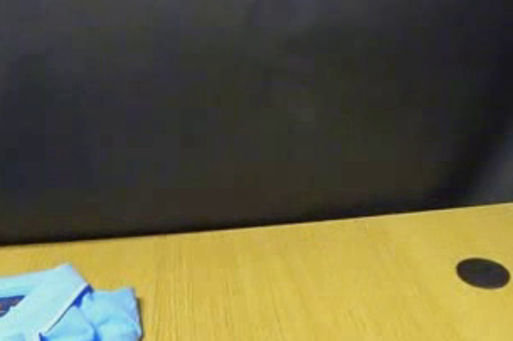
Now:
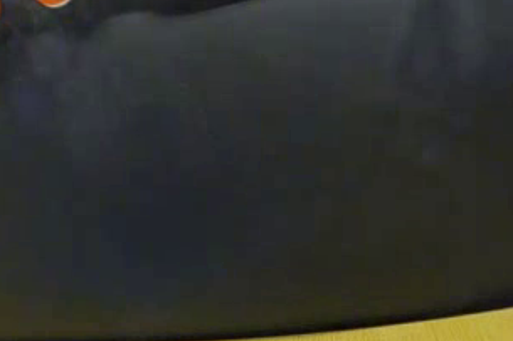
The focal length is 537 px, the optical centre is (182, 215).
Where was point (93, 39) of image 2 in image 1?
out of view
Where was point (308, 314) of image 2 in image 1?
[168, 220]
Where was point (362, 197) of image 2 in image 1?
[212, 122]
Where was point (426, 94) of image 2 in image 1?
[269, 43]
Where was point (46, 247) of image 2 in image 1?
out of view
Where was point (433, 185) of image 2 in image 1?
[271, 115]
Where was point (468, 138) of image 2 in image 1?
[302, 79]
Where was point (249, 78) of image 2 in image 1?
[128, 24]
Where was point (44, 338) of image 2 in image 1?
out of view
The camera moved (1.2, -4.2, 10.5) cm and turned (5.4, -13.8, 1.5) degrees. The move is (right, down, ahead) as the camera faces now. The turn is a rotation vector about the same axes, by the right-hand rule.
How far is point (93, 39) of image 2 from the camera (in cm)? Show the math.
In image 1: out of view, so can't triangulate
Depth ≈ 37.2 cm
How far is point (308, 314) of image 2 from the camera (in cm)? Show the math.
In image 1: (168, 220)
Lens distortion: too large to triangulate
Depth ≈ 47.2 cm
